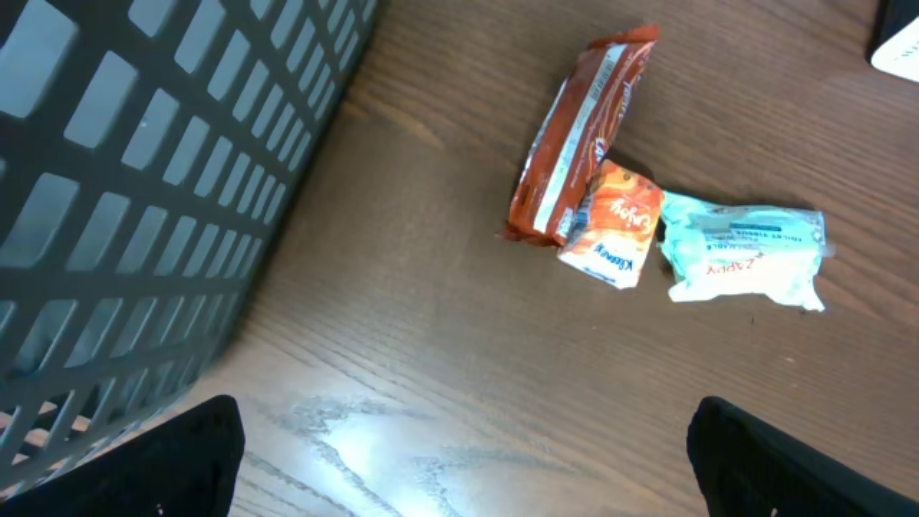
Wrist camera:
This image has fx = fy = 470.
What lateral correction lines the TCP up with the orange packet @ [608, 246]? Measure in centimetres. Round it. 9 to the right
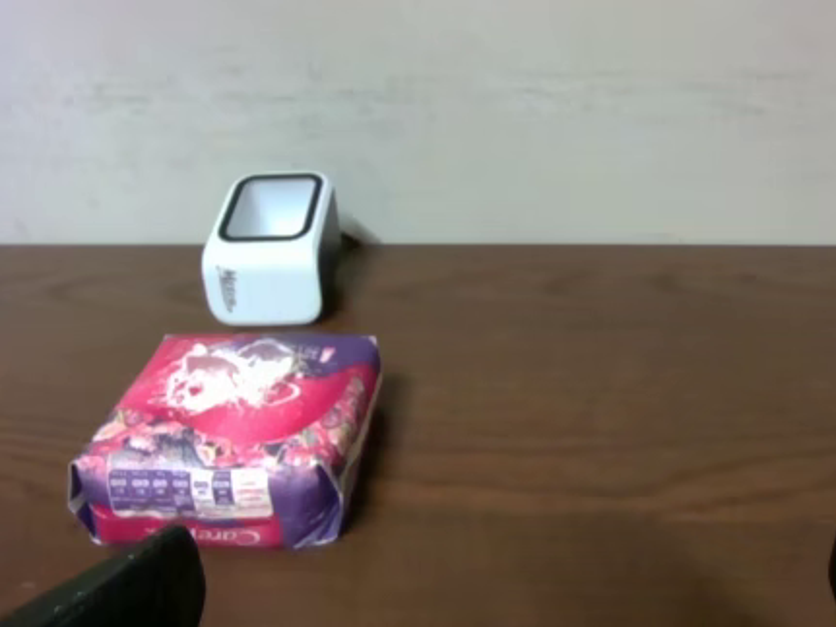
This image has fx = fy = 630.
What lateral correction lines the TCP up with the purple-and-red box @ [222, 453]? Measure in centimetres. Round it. 13 to the left
